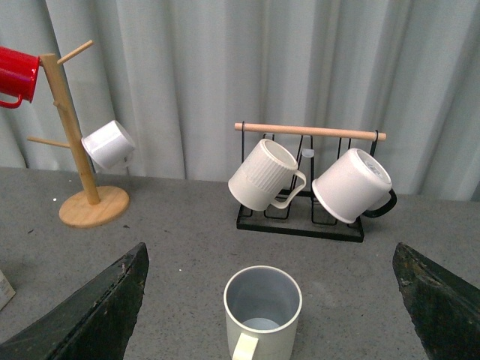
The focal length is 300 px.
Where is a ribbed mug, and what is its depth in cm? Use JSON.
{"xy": [262, 174], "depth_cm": 46.8}
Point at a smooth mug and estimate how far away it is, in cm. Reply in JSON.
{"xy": [352, 184], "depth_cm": 43.9}
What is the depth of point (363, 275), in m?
0.454
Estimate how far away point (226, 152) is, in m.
0.652
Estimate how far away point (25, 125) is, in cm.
69.1
